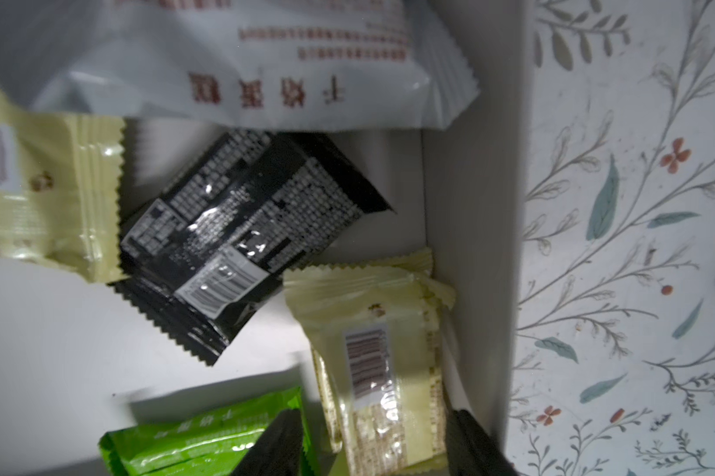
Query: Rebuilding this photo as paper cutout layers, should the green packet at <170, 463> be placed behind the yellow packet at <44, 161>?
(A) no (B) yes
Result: B
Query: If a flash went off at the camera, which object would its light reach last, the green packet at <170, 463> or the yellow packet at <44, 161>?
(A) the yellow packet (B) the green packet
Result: B
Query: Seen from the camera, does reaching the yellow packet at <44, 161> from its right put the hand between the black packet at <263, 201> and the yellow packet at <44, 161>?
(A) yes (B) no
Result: A
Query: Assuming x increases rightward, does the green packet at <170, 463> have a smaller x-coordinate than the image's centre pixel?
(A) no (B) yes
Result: B
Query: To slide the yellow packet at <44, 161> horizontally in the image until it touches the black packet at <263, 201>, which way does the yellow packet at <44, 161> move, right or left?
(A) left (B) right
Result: B
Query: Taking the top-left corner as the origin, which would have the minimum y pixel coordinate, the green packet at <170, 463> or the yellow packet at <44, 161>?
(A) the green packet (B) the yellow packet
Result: B
